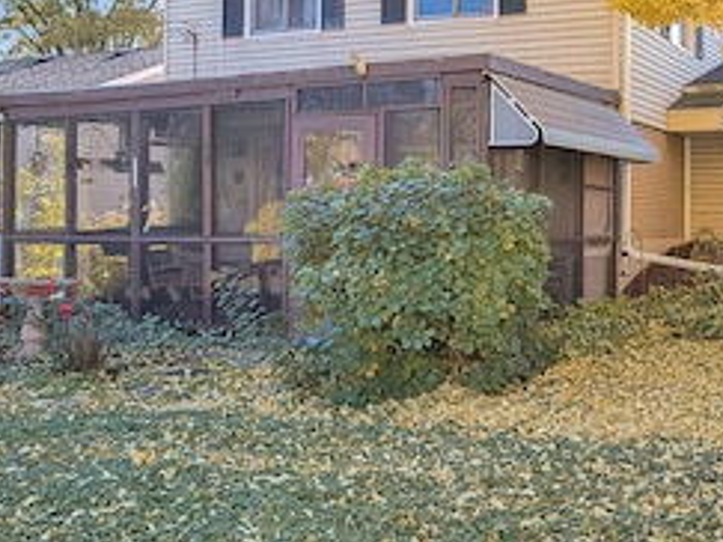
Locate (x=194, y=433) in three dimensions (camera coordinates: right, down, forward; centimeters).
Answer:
(-88, 91, 577)

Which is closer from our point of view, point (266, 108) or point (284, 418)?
point (284, 418)

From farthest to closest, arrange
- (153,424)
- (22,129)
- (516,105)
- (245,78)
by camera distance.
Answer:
(22,129), (245,78), (516,105), (153,424)

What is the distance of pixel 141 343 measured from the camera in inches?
360

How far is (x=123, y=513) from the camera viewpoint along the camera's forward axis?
442 cm

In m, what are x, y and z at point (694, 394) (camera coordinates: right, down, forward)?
(2.18, 0.82, 5.94)

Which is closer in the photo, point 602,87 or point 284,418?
point 284,418

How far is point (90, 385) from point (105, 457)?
223 centimetres

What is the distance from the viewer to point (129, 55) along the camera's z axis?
20707mm

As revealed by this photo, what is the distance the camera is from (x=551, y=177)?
30.5 ft

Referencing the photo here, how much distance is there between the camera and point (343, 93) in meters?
9.33

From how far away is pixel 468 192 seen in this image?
6.31 metres

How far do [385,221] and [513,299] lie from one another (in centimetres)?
103

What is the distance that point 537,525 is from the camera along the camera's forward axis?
3820mm

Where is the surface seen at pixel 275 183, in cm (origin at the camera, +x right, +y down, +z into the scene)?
(-79, -89, 985)

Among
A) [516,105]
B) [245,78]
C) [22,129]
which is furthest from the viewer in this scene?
[22,129]

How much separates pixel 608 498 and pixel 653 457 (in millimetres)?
692

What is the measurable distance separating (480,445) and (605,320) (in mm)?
4125

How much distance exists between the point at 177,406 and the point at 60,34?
2336 centimetres

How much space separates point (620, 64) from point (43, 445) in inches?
301

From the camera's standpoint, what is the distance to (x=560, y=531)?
374 centimetres

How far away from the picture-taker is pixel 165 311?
10500 mm

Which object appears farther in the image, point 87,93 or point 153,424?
point 87,93
